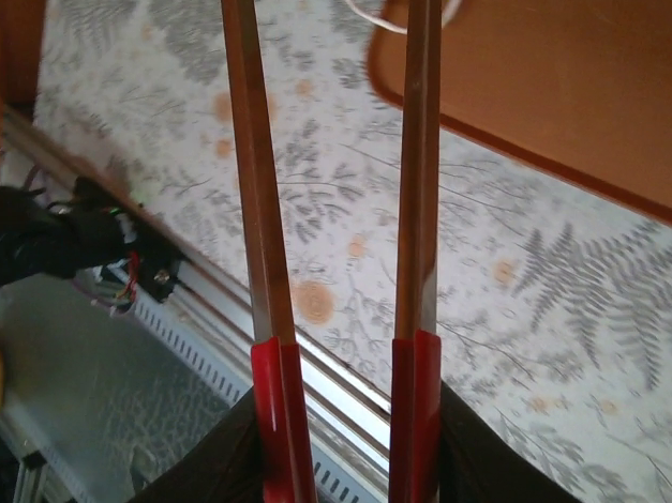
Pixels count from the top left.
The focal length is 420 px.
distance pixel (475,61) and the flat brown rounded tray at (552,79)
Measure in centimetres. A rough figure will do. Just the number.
5

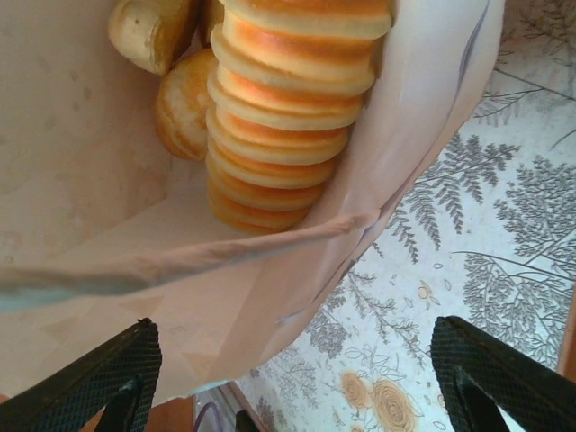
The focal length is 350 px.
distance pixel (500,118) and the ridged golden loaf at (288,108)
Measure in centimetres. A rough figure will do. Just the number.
12

